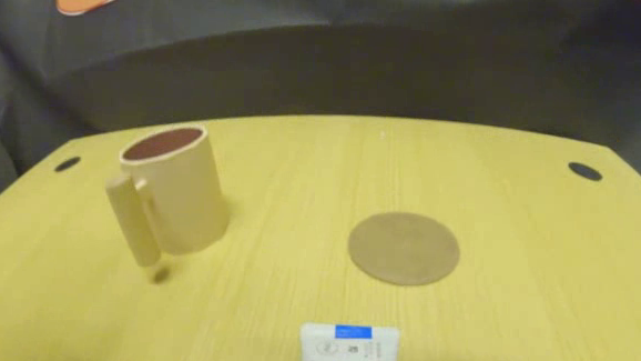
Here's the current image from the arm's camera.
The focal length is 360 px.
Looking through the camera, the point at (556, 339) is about 17.7 centimeters away.
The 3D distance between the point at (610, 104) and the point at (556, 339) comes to 50.2 centimeters.
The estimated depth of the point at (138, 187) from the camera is 23.5 centimeters.
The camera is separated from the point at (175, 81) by 56.2 centimeters.
